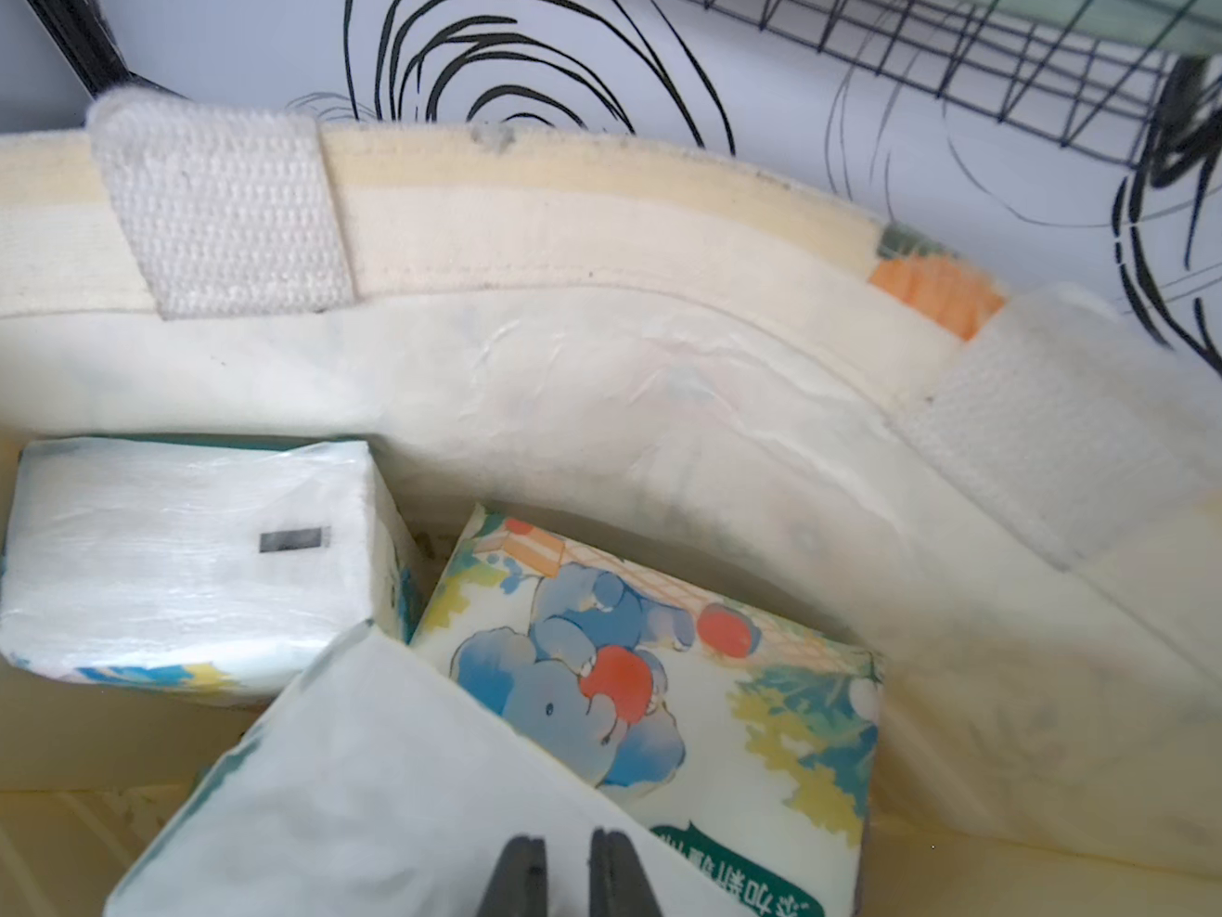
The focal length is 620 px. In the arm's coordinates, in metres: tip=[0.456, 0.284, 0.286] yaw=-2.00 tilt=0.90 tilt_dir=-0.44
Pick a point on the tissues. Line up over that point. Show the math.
Tissues: pixel (192, 552)
Going straight down, the gripper lands at: (568, 865)
Gap right in the image ≈ -0.093 m
Gap up in the image ≈ 0.061 m
Image right, in the arm's axes = (cos(yaw), sin(yaw)) = (cos(-2.00), sin(-2.00)) = (-0.416, -0.909)
Image up, in the arm's axes = (-sin(yaw), cos(yaw)) = (0.909, -0.416)
Move = gap right × image right + gap up × image up = -0.093 × (-0.416, -0.909) + 0.061 × (0.909, -0.416) = (0.094, 0.059) m
Target = tip + move = (0.456, 0.284) + (0.094, 0.059) = (0.550, 0.343) m
Length of the move = √(0.094² + 0.059²) = 0.111 m
Lined up already (within 0.02 m)? 0.111 ≥ 0.02, so no
